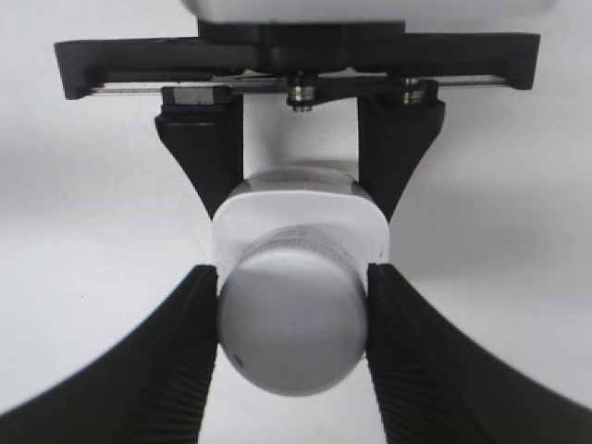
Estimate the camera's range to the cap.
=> approx. 114 millimetres
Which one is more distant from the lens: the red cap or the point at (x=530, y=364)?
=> no red cap in this image
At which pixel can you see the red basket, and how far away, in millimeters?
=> not in view
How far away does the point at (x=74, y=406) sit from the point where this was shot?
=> approx. 63 millimetres
